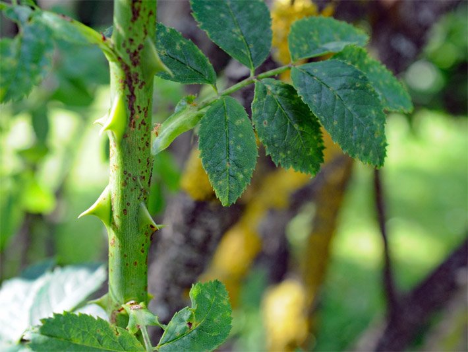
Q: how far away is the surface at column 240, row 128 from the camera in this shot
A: 19.0 cm.
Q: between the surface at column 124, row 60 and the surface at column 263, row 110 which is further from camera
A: The surface at column 263, row 110.
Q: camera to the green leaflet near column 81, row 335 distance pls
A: 17.0 cm.
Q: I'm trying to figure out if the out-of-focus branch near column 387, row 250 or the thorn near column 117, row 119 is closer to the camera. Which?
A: The thorn.
